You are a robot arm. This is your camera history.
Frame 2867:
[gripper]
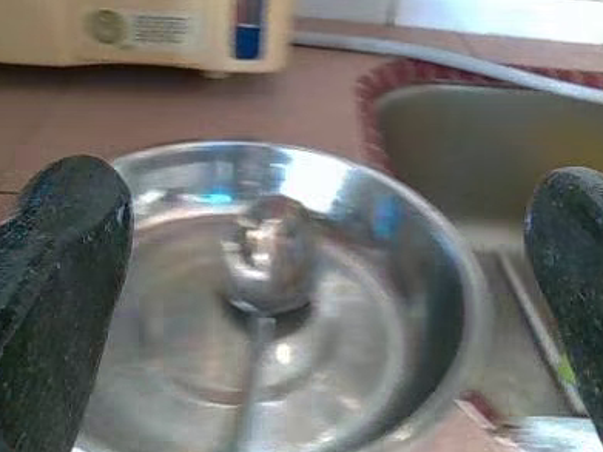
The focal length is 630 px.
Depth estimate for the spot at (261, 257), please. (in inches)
9.4 inches from the camera.

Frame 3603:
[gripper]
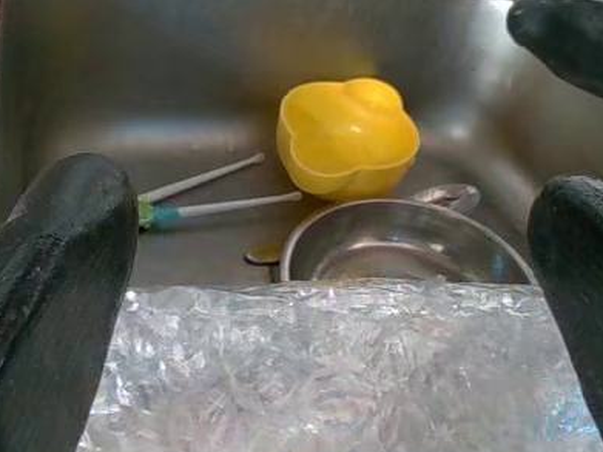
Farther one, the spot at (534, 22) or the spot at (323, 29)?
The spot at (323, 29).

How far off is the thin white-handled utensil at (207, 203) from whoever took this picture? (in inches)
17.3 inches.

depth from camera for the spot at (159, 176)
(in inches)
The spot at (159, 176) sits about 17.4 inches away.

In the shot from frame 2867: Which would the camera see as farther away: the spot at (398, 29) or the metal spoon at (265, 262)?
It would be the spot at (398, 29).

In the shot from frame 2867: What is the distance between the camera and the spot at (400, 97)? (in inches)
About 17.2 inches.

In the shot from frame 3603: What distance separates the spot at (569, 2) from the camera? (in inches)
Around 8.8 inches.

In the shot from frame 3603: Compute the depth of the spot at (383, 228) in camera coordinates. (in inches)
Looks like 17.6 inches.

